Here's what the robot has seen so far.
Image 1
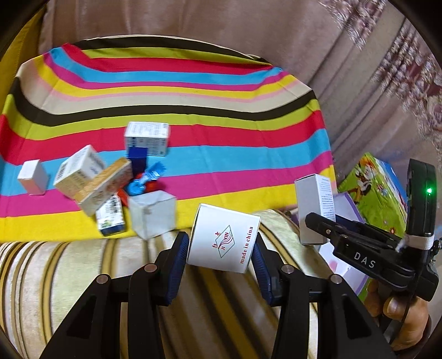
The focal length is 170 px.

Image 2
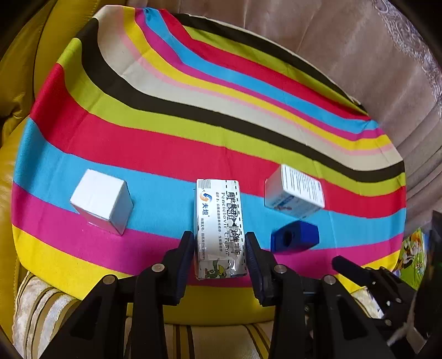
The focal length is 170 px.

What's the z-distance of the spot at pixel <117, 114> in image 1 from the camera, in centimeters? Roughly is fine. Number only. 29
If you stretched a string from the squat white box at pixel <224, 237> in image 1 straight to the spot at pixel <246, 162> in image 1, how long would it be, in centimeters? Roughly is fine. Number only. 24
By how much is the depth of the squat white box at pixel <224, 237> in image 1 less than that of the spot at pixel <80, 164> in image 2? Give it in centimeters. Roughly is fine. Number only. 4
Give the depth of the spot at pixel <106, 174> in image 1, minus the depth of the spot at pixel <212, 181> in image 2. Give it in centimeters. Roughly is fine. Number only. 3
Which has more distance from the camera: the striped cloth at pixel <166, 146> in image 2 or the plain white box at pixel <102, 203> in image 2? striped cloth
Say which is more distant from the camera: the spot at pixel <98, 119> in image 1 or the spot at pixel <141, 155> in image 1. spot at pixel <98, 119> in image 1
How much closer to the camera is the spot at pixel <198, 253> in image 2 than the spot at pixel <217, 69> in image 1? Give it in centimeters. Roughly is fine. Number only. 41
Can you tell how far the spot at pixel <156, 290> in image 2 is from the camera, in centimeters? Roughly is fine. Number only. 6
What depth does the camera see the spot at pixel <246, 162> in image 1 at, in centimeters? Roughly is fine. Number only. 32
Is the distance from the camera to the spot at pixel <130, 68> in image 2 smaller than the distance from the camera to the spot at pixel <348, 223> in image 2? yes
